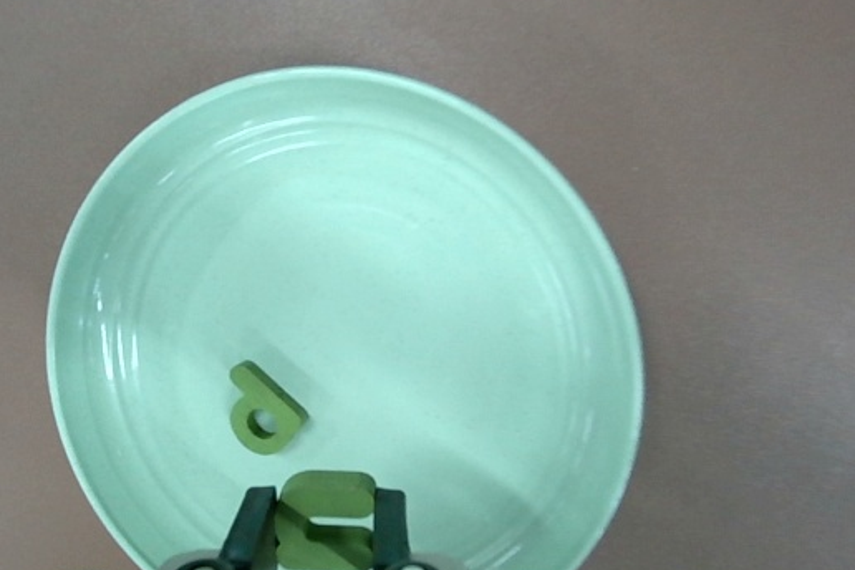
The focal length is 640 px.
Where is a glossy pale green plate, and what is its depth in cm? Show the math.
Pixel: (342, 229)
Opposite edges: (50, 308), (638, 343)
Span in the image = √((638 - 50)² + (343 - 308)²) = 589 px
True span ≈ 19.2 cm
Depth = focal length · true span / span in the image = 640 · 19.2 / 589 = 20.9 cm
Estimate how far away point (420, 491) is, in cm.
23.1
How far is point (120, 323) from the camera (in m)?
0.238
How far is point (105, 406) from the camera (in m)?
0.239
